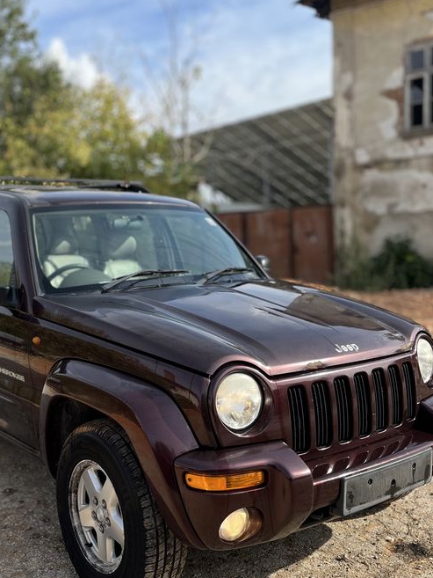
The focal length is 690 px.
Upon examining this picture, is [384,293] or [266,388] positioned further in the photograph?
[384,293]

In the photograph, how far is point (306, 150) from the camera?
2466cm

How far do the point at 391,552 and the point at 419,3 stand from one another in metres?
14.5

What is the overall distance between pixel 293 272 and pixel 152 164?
4624 millimetres

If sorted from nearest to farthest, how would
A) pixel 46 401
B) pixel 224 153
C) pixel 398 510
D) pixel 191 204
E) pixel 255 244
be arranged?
pixel 46 401, pixel 398 510, pixel 191 204, pixel 255 244, pixel 224 153

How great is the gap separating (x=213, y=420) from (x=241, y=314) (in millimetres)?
726

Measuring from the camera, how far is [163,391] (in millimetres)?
2710

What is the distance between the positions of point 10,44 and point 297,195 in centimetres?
1256

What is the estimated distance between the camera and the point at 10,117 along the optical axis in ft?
62.9

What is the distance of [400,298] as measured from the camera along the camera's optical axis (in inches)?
503

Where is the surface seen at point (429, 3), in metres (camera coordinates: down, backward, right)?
(-6.02, -15.20, 4.51)

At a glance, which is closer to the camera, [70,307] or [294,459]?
[294,459]

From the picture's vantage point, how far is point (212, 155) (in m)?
27.0

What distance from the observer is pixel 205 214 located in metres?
4.81

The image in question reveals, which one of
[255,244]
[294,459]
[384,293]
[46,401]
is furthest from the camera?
[255,244]

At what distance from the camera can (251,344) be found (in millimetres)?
2859

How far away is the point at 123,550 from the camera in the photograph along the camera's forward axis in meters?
2.80

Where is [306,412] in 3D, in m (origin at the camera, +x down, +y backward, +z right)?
(0.50, -2.80, 0.37)

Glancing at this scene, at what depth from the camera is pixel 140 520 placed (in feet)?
8.79

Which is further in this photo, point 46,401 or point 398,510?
point 398,510

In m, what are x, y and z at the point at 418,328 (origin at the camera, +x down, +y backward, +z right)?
(0.20, -3.49, 1.00)

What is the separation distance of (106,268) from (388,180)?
1318 centimetres

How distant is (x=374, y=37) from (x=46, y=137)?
27.2 feet
